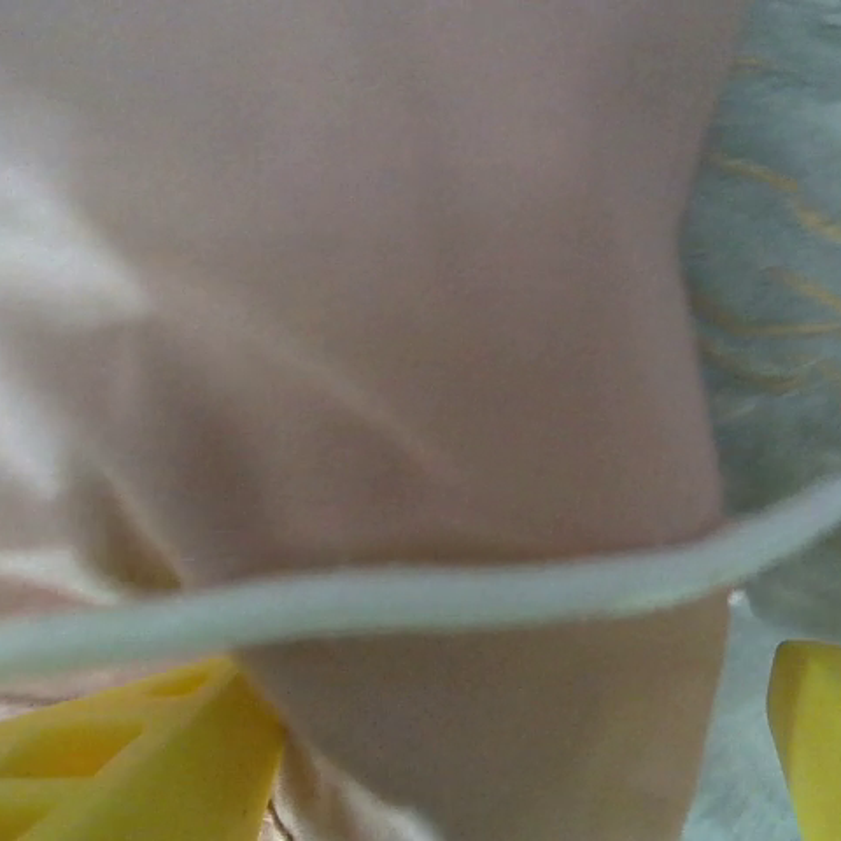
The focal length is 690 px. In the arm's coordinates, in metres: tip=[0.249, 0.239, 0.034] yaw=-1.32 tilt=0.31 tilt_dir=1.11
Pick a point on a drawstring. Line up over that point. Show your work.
Drawstring: at (482, 594)
Spot straight below the gripper: (526, 680)
Error right in the image ≈ -0.005 m
Error up in the image ≈ 0.015 m
Image right, in the arm's axes = (cos(yaw), sin(yaw)) = (cos(-1.32), sin(-1.32)) = (0.248, -0.969)
Image up, in the arm's axes = (-sin(yaw), cos(yaw)) = (0.969, 0.248)
Move = error right * image right + error up * image up = -0.005 * (0.248, -0.969) + 0.015 * (0.969, 0.248) = (0.013, 0.009) m
Goal = tip + move = (0.249, 0.239) + (0.013, 0.009) = (0.262, 0.248) m
Length of the move = sqrt(0.013^2 + 0.009^2) = 0.016 m
Lined up before moving (within 0.02 m)? 0.016 < 0.02, so yes
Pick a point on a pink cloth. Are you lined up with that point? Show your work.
Pink cloth: at (396, 318)
Spot straight below the gripper: (526, 680)
Error right in the image ≈ -0.018 m
Error up in the image ≈ 0.049 m
Image right, in the arm's axes = (cos(yaw), sin(yaw)) = (cos(-1.32), sin(-1.32)) = (0.248, -0.969)
Image up, in the arm's axes = (-sin(yaw), cos(yaw)) = (0.969, 0.248)
Move = error right * image right + error up * image up = -0.018 * (0.248, -0.969) + 0.049 * (0.969, 0.248) = (0.043, 0.030) m
Goal = tip + move = (0.249, 0.239) + (0.043, 0.030) = (0.292, 0.269) m
Length of the move = sqrt(0.043^2 + 0.030^2) = 0.052 m
Lined up (within 0.02 m)? 0.052 >= 0.02, so no
